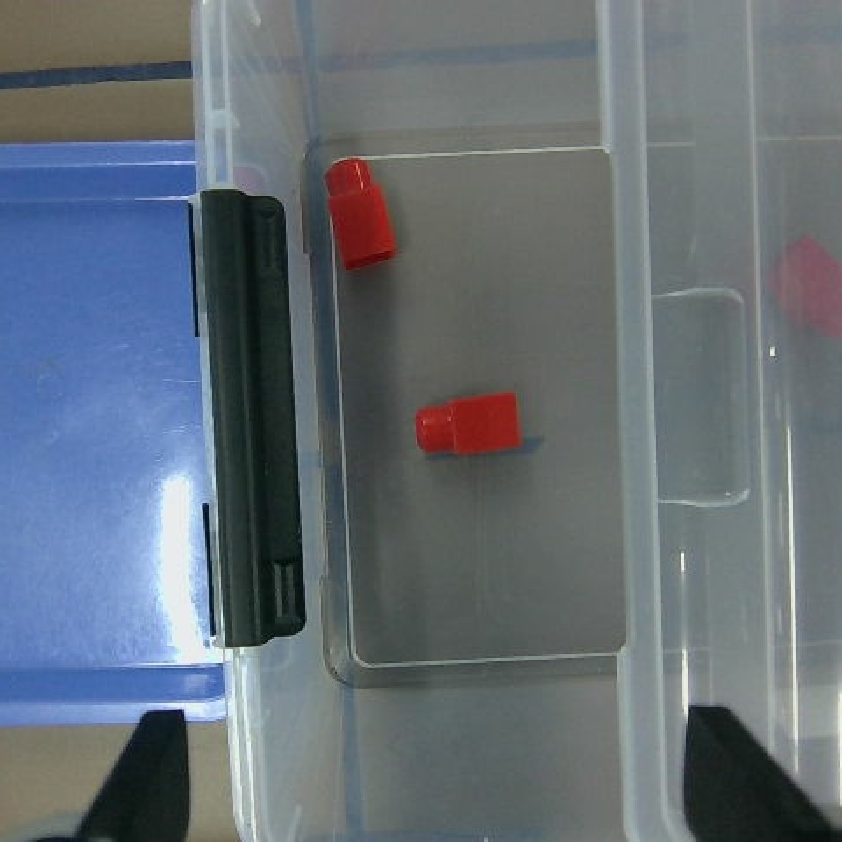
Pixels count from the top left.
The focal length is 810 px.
**To grab the red block at x=469, y=425, do I steer left or right?
(A) right
(B) left**
A

**Which way, up or down in the wrist camera picture, should the jaws move so they point straight at the red block at x=469, y=425?
(A) down
(B) up**
B

**how far till the fingertips are even with the red block at x=469, y=425
(A) 300 mm
(B) 640 mm**
A

